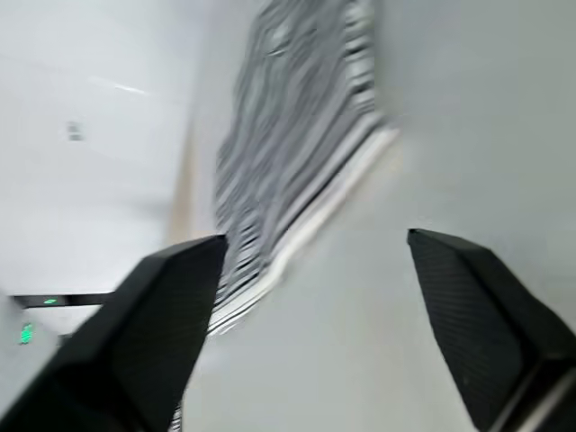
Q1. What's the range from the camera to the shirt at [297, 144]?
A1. About 23.6 cm

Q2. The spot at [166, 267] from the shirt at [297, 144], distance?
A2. About 19.3 cm

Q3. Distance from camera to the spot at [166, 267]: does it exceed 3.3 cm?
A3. Yes

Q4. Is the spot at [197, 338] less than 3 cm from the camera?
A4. No

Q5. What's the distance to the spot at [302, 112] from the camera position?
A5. About 23.9 cm

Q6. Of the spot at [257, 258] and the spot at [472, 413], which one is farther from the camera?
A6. The spot at [257, 258]

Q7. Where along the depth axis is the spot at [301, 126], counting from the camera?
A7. About 23.8 cm

